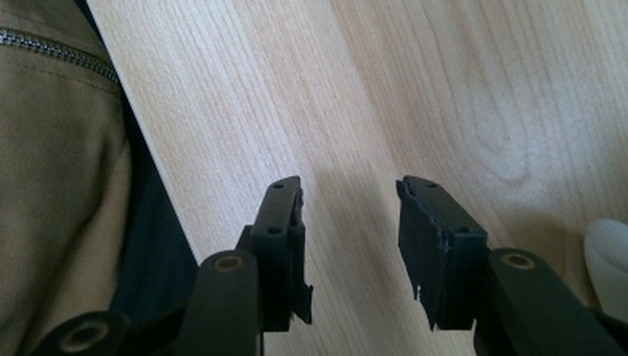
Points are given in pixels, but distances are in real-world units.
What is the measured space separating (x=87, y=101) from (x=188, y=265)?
0.331 feet

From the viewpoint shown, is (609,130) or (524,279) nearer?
(524,279)

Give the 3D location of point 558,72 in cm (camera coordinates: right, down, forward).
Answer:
(8.1, -3.5, 11.4)

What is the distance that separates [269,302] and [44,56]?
0.540 ft

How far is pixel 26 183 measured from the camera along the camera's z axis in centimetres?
15.8

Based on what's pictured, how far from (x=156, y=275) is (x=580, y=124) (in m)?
0.22

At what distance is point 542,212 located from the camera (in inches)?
4.63

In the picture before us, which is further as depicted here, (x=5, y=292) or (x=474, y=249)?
(x=5, y=292)

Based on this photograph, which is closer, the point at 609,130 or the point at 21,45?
the point at 609,130

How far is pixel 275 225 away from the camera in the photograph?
7.3 centimetres

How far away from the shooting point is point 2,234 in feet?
0.51

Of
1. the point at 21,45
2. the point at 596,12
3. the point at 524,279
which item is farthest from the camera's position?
the point at 21,45

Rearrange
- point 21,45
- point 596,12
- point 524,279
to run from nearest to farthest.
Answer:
point 524,279, point 596,12, point 21,45

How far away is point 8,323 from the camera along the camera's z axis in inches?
6.56

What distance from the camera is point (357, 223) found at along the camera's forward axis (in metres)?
0.13

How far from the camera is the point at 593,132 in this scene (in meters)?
0.11

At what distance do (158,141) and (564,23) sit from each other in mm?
148

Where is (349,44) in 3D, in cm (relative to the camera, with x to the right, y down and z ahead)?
(1.2, -4.7, 12.2)

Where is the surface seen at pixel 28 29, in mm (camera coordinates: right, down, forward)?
(-126, -66, 157)

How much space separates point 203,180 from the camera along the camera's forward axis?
0.433 feet

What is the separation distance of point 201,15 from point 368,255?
0.349 ft

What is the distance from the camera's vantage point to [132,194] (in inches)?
7.90

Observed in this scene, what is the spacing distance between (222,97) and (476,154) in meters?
0.09
